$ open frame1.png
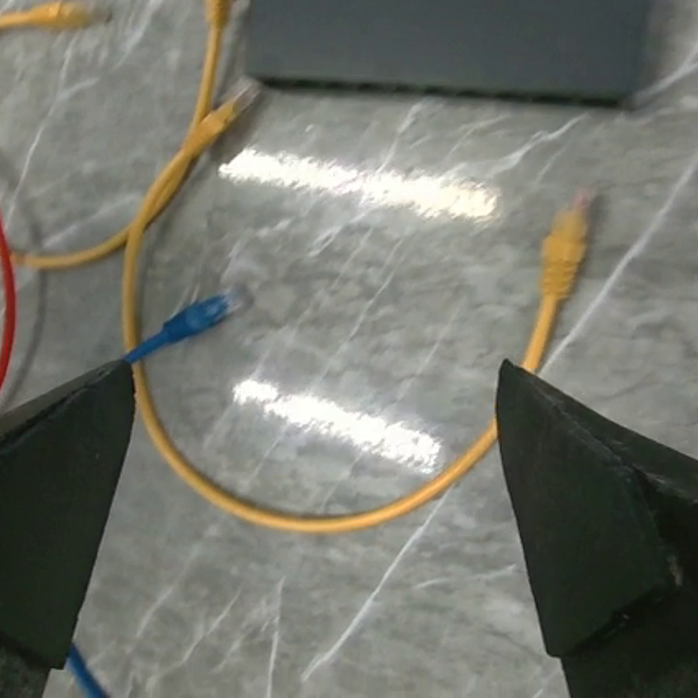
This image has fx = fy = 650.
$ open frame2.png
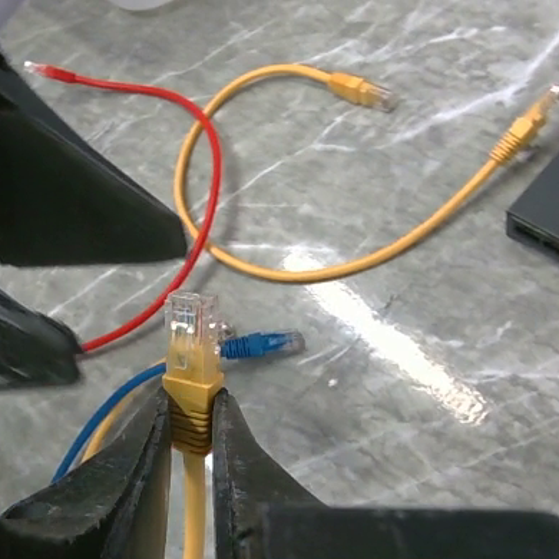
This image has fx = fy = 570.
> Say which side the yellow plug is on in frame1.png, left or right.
Right
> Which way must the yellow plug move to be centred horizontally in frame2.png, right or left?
Right
